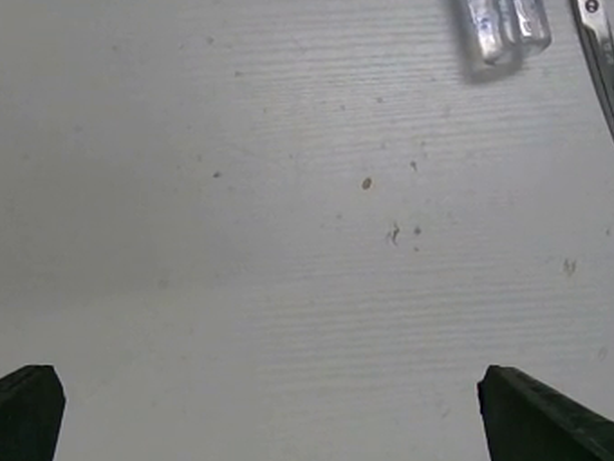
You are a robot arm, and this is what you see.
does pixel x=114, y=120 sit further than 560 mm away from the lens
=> No
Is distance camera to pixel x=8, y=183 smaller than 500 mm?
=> Yes
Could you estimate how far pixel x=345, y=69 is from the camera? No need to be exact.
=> That's 343 mm.
